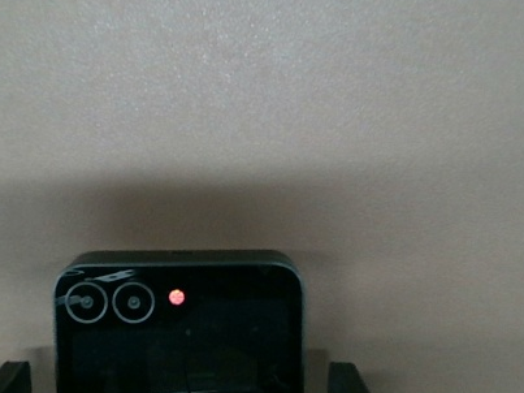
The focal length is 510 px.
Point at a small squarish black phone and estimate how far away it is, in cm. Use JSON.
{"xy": [180, 344], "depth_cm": 14.0}
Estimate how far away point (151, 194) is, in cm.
15.2
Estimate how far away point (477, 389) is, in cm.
16.0
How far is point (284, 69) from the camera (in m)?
0.149
